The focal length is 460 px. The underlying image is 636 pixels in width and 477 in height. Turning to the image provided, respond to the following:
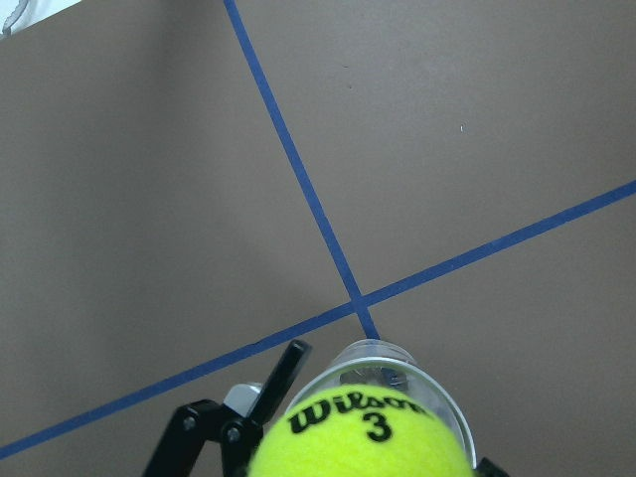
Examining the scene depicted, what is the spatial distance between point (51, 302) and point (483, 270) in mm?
393

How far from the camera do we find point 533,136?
0.398 metres

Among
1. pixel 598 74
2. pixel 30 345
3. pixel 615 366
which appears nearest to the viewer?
pixel 615 366

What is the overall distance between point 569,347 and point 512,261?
0.263ft

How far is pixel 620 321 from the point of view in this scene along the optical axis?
36.5 centimetres

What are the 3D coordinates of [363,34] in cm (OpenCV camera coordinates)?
(4.3, -19.2, 43.4)

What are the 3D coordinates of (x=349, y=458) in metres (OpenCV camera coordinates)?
(0.007, 0.052, 0.107)

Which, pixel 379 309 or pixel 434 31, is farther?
pixel 434 31

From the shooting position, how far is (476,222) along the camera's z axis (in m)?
0.392

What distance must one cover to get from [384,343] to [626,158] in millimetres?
257

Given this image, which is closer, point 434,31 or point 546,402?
point 546,402

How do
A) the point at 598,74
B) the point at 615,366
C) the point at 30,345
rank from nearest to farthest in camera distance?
the point at 615,366 → the point at 598,74 → the point at 30,345

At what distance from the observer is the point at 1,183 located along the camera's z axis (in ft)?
1.498

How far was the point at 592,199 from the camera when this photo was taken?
1.257ft

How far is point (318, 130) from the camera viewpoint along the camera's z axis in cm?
42.4

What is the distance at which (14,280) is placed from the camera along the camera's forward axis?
0.438 metres

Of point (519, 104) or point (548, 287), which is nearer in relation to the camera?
point (548, 287)

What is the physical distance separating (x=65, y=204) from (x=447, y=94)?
376 millimetres

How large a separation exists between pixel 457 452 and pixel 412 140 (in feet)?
1.077

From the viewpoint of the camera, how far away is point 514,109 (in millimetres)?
404

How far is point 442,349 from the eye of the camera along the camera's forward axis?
379 mm

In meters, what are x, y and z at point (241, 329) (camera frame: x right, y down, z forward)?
(-0.067, 0.081, 0.403)

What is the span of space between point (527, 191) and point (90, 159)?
40.7 cm
